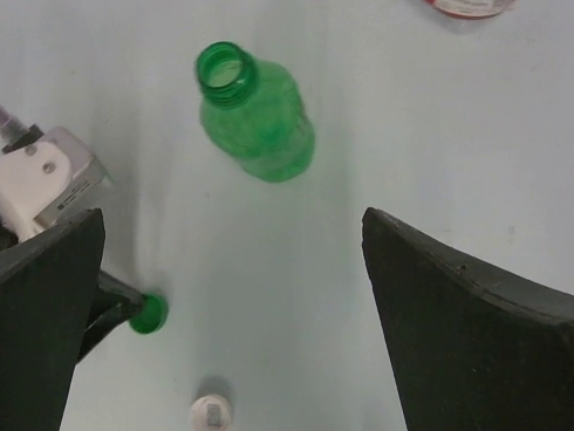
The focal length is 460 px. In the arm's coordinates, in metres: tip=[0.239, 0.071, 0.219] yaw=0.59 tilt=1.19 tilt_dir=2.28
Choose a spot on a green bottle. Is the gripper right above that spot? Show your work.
Green bottle: at (254, 118)
Going straight down, the gripper lands at: (316, 263)
Offset right in the picture ≈ -0.011 m
Offset up in the picture ≈ 0.066 m
Picture right, in the arm's axes = (cos(yaw), sin(yaw)) = (cos(0.59), sin(0.59)) = (0.831, 0.556)
Picture up, in the arm's axes = (-sin(yaw), cos(yaw)) = (-0.556, 0.831)
Move = offset right × picture right + offset up × picture up = -0.011 × (0.831, 0.556) + 0.066 × (-0.556, 0.831) = (-0.046, 0.049) m
New position = tip + move = (0.239, 0.071) + (-0.046, 0.049) = (0.193, 0.120) m
Distance to move = √((-0.046)² + 0.049²) = 0.067 m
Lined up (within 0.02 m)? 0.067 ≥ 0.02, so no
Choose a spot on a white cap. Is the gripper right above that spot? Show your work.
White cap: at (210, 411)
Going straight down, the gripper lands at: (316, 263)
Offset right in the picture ≈ -0.083 m
Offset up in the picture ≈ -0.104 m
Picture right, in the arm's axes = (cos(yaw), sin(yaw)) = (cos(0.59), sin(0.59)) = (0.831, 0.556)
Picture up, in the arm's axes = (-sin(yaw), cos(yaw)) = (-0.556, 0.831)
Move = offset right × picture right + offset up × picture up = -0.083 × (0.831, 0.556) + (-0.104) × (-0.556, 0.831) = (-0.011, -0.133) m
New position = tip + move = (0.239, 0.071) + (-0.011, -0.133) = (0.228, -0.062) m
Distance to move = √((-0.011)² + (-0.133)²) = 0.133 m
Lined up (within 0.02 m)? 0.133 ≥ 0.02, so no
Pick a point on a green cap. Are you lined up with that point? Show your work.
Green cap: at (152, 317)
Going straight down, the gripper lands at: (316, 263)
Offset right in the picture ≈ -0.128 m
Offset up in the picture ≈ -0.038 m
Picture right, in the arm's axes = (cos(yaw), sin(yaw)) = (cos(0.59), sin(0.59)) = (0.831, 0.556)
Picture up, in the arm's axes = (-sin(yaw), cos(yaw)) = (-0.556, 0.831)
Move = offset right × picture right + offset up × picture up = -0.128 × (0.831, 0.556) + (-0.038) × (-0.556, 0.831) = (-0.085, -0.103) m
New position = tip + move = (0.239, 0.071) + (-0.085, -0.103) = (0.154, -0.032) m
Distance to move = √((-0.085)² + (-0.103)²) = 0.134 m
Lined up (within 0.02 m)? 0.134 ≥ 0.02, so no
